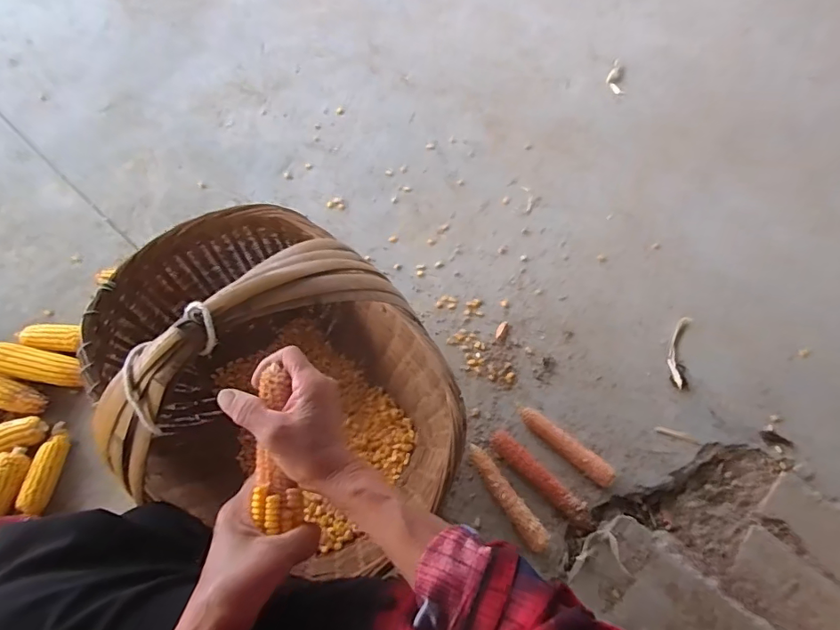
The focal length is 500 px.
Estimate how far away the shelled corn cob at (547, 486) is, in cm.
81.2
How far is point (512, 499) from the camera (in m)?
0.784
